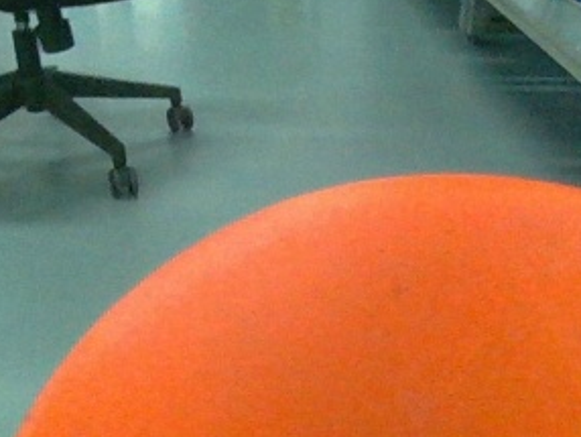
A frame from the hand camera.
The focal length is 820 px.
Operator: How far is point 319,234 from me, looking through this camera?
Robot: approx. 3.6 inches
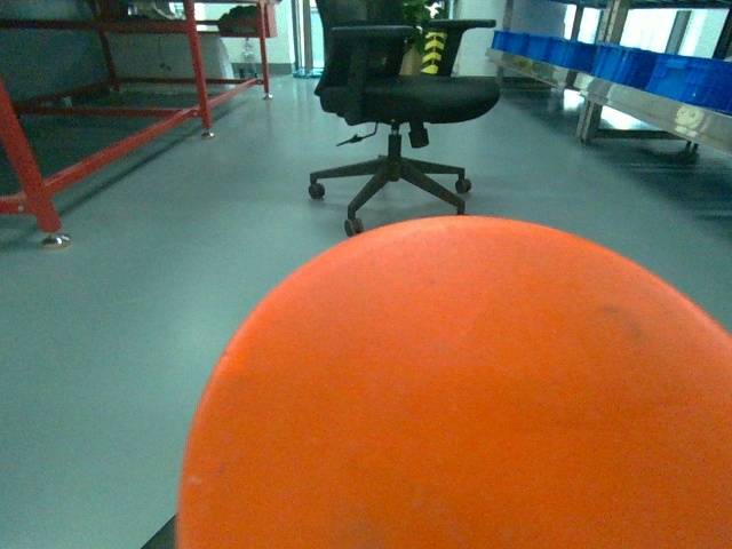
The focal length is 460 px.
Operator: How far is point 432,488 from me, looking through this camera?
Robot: approx. 2.7 inches
